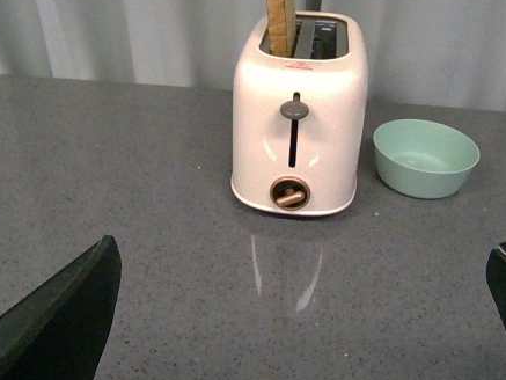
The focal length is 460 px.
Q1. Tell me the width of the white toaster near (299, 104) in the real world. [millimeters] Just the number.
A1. 121

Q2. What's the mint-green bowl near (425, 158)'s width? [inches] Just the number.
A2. 4.4

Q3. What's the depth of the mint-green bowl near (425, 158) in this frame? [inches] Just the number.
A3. 23.1

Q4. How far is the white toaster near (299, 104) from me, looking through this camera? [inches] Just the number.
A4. 15.3

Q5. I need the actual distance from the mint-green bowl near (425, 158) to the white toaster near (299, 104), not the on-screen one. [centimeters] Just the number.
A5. 27.0

